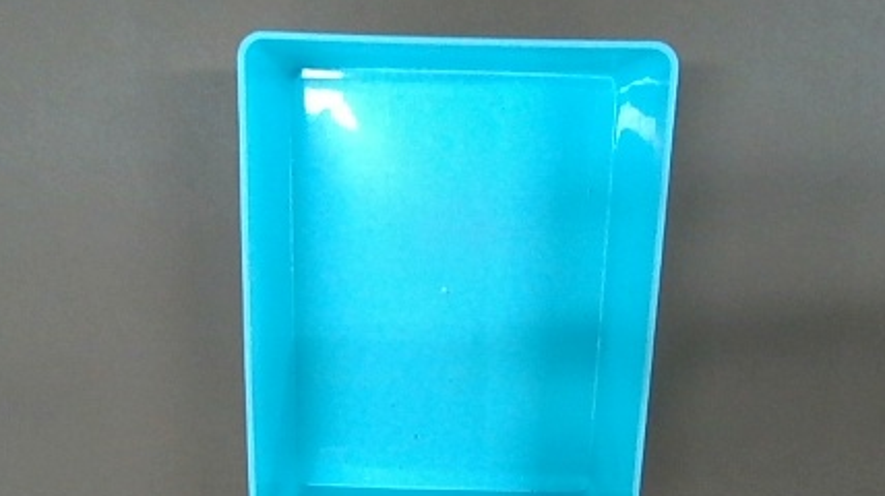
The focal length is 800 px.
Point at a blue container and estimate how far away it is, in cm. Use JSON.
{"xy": [451, 302], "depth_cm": 56.9}
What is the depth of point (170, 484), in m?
0.60
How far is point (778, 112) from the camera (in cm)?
53.9
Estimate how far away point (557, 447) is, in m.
0.60
